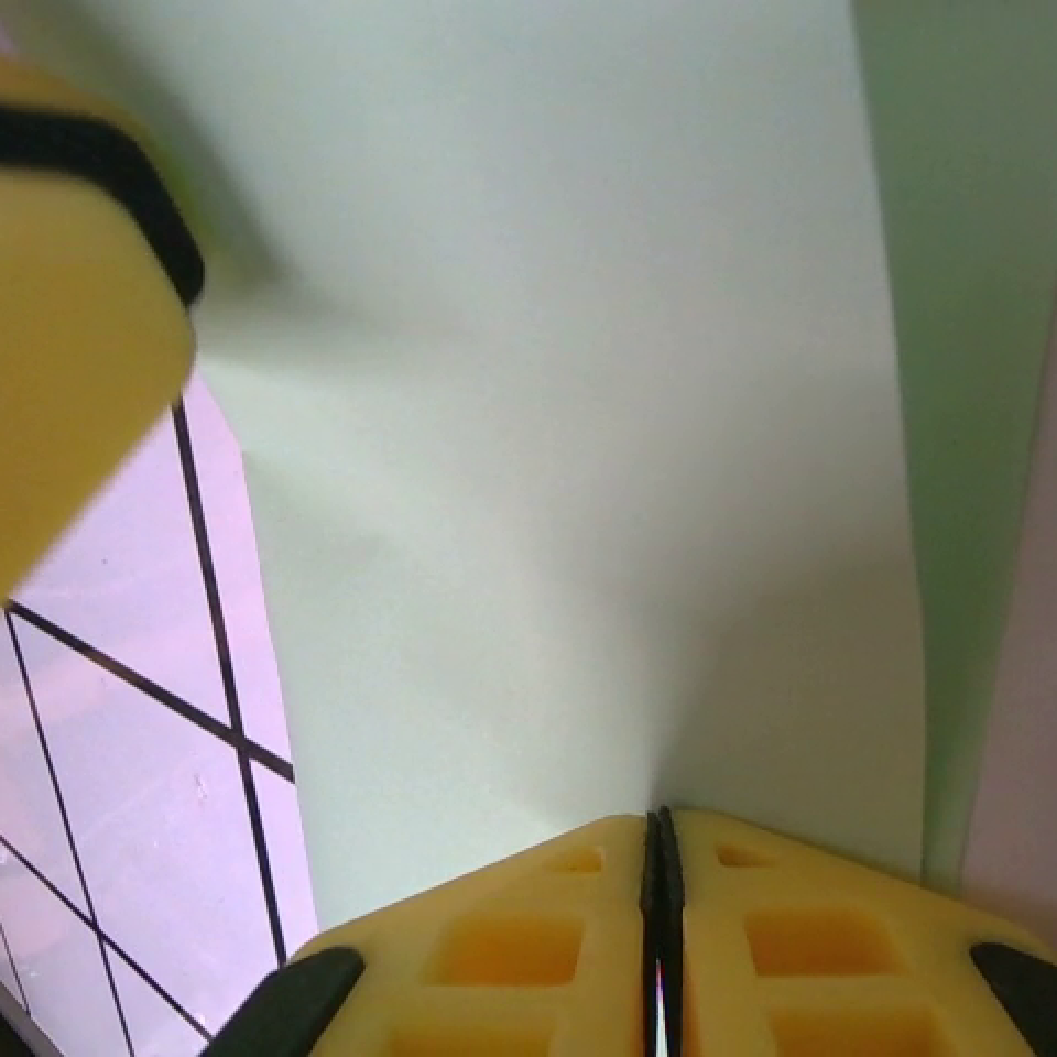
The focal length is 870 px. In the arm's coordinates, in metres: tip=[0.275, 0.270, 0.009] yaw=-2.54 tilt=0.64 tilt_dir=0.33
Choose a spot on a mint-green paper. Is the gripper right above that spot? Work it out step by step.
Mint-green paper: pixel (978, 82)
Going straight down, the gripper lands at: (671, 853)
Offset right in the image: about 0.028 m
Offset up in the image: about 0.072 m
Image right, in the arm's axes = (cos(yaw), sin(yaw)) = (cos(-2.54), sin(-2.54)) = (-0.824, -0.566)
Image up, in the arm's axes = (-sin(yaw), cos(yaw)) = (0.566, -0.824)
Move = offset right * image right + offset up * image up = 0.028 * (-0.824, -0.566) + 0.072 * (0.566, -0.824) = (0.018, -0.075) m
Goal = tip + move = (0.275, 0.270) + (0.018, -0.075) = (0.293, 0.195) m
Length of the move = sqrt(0.018^2 + (-0.075)^2) = 0.077 m
Lined up (within 0.02 m)? 0.077 >= 0.02, so no
